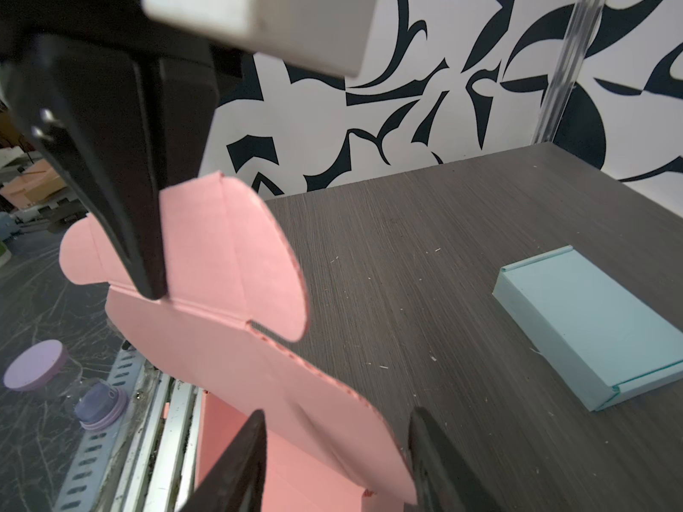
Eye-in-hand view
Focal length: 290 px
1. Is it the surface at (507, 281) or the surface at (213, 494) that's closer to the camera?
the surface at (213, 494)
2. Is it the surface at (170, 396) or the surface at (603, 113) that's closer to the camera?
the surface at (170, 396)
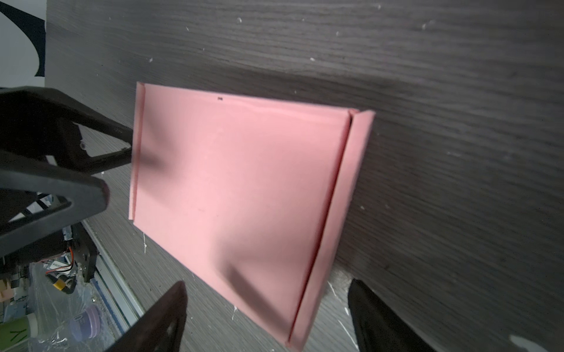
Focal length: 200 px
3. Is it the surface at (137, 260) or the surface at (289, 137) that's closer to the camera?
the surface at (289, 137)
